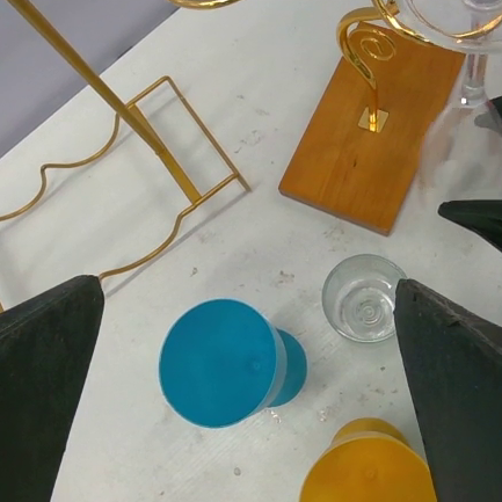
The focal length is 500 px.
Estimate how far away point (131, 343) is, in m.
0.522
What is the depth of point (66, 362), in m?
0.124
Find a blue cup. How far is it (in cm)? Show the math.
Position in the image: (222, 364)
Endpoints: (205, 302), (251, 415)
Span in the image = sqrt((251 - 205)^2 + (415 - 302)^2) = 122 px
Real span ≈ 8.1 cm
Depth = focal length * real span / span in the image = 500 * 8.1 / 122 = 33.2 cm
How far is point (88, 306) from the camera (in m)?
0.138
